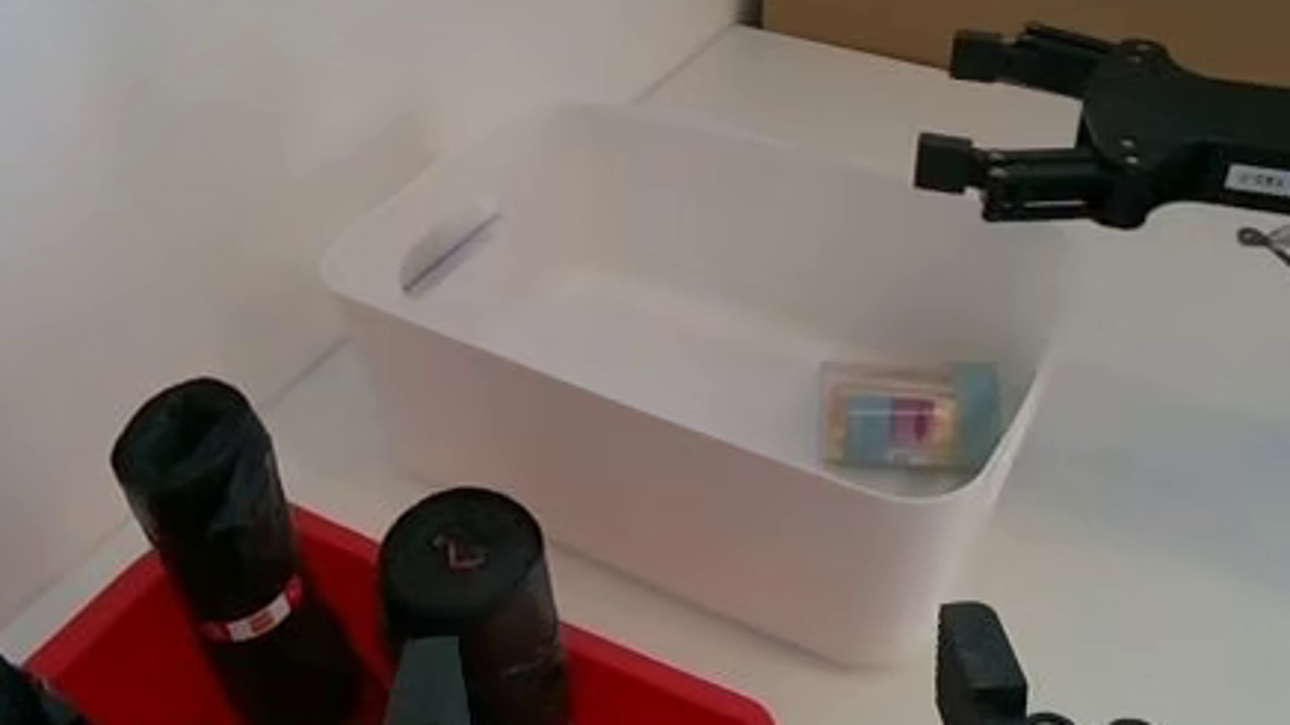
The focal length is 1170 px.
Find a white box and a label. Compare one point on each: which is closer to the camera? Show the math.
White box: pixel (599, 309), depth ≈ 65.9 cm
Label: pixel (1244, 176), depth ≈ 37.8 cm
Comparison: 37.8 < 65.9
Answer: label
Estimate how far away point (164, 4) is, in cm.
48.7
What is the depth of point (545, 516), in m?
0.511
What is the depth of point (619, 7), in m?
0.815
